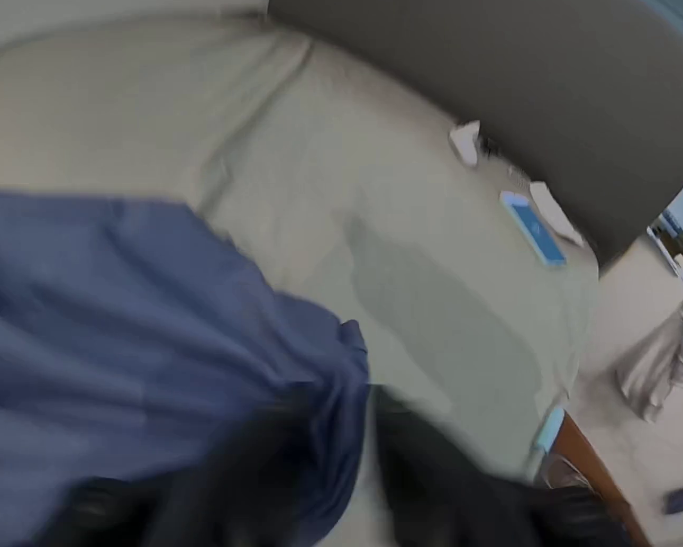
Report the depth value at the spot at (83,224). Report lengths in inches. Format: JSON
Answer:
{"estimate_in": 6.6}
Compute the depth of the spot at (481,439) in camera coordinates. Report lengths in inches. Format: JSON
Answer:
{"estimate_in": 7.5}
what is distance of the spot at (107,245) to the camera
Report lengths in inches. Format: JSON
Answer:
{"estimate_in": 6.6}
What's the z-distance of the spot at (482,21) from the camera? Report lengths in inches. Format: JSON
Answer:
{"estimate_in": 17.3}
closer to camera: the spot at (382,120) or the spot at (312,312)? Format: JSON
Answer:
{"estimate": "spot at (312,312)"}
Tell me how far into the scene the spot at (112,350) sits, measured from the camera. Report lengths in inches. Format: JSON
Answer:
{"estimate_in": 5.4}
